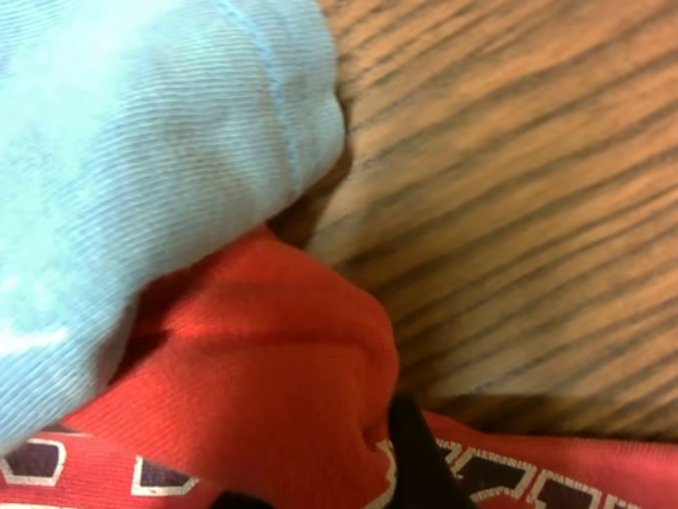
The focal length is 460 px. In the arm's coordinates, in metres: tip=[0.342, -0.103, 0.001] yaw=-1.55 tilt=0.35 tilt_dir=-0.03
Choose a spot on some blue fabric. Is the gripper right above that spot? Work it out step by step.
Blue fabric: at (117, 126)
Spot straight below the gripper: (340, 400)
Offset right in the image: about -0.036 m
Offset up in the image: about 0.056 m
Image right, in the arm's axes = (cos(yaw), sin(yaw)) = (cos(-1.55), sin(-1.55)) = (0.021, -1.000)
Image up, in the arm's axes = (-sin(yaw), cos(yaw)) = (1.000, 0.021)
Move = offset right * image right + offset up * image up = -0.036 * (0.021, -1.000) + 0.056 * (1.000, 0.021) = (0.055, 0.037) m
Goal = tip + move = (0.342, -0.103) + (0.055, 0.037) = (0.397, -0.066) m
Length of the move = sqrt(0.055^2 + 0.037^2) = 0.066 m
Lined up (within 0.02 m)? 0.066 >= 0.02, so no
